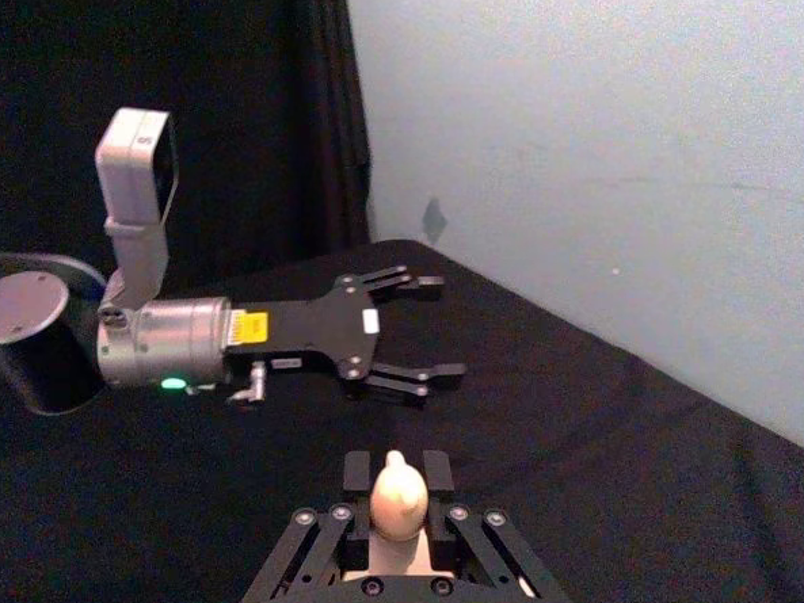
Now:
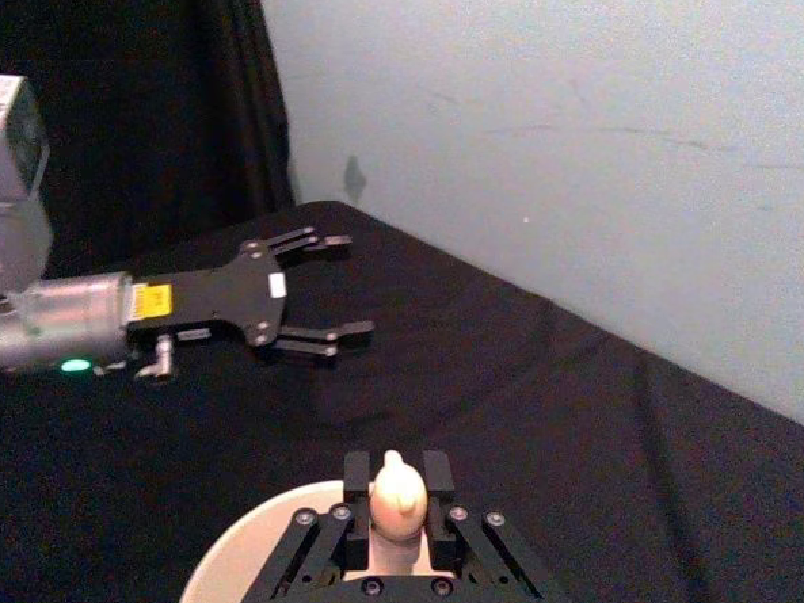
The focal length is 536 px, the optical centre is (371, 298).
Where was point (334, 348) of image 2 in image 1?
[425, 389]
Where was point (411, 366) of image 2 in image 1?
[489, 412]
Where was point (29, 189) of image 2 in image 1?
[161, 215]
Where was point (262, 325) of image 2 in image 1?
[355, 360]
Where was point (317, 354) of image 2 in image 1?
[409, 393]
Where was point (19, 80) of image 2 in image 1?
[165, 117]
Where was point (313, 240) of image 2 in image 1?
[406, 279]
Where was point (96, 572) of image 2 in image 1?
[173, 589]
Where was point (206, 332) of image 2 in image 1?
[298, 362]
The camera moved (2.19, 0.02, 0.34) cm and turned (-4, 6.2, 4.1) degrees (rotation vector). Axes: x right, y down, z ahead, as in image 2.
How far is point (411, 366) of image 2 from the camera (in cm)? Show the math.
In image 1: (489, 412)
Lens distortion: small
Corrected for the turn = (489, 412) rotated by (4, -6.2, -4.1) degrees = (435, 365)
Disparity in x = 435 - 411 = 24 px
Pixels from centre = 435 - 371 = 64 px
Depth = (focal length * move right - pixels from centre * move ahead) / disparity = (536 * 2.19 - 64 * 0.34) / 24 = (1173.84 - 21.76) / 24 = 1152.08 / 24 = 48.0 cm
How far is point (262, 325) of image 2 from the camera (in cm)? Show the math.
In image 1: (355, 360)
Lens distortion: small
Corrected for the turn = (355, 360) rotated by (4, -6.2, -4.1) degrees = (300, 326)
Disparity in x = 300 - 262 = 38 px
Pixels from centre = 300 - 371 = -71 px
Depth = (focal length * move right - pixels from centre * move ahead) / disparity = (536 * 2.19 - (-71) * 0.34) / 38 = (1173.84 - (-24.14)) / 38 = 1197.98 / 38 = 31.5 cm
